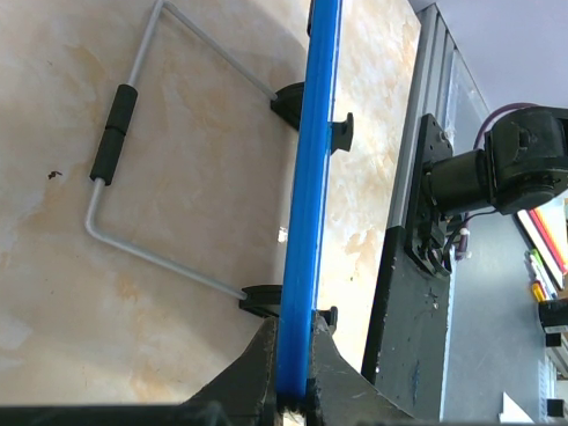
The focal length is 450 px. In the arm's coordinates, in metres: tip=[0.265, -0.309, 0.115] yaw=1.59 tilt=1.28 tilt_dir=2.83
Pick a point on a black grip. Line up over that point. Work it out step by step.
Black grip: pixel (112, 131)
Going straight down, the gripper lands at: (143, 348)
Gap right in the image ~ -0.030 m
Gap up in the image ~ 0.099 m
Image right, in the arm's axes = (cos(yaw), sin(yaw)) = (cos(1.59), sin(1.59)) = (-0.019, 1.000)
Image up, in the arm's axes = (-sin(yaw), cos(yaw)) = (-1.000, -0.019)
Move = gap right * image right + gap up * image up = -0.030 * (-0.019, 1.000) + 0.099 * (-1.000, -0.019) = (-0.098, -0.032) m
New position = tip + move = (0.265, -0.309) + (-0.098, -0.032) = (0.167, -0.341) m
Length of the move = sqrt((-0.098)**2 + (-0.032)**2) = 0.103 m
Lined up to begin with (within 0.02 m)? 0.103 >= 0.02, so no
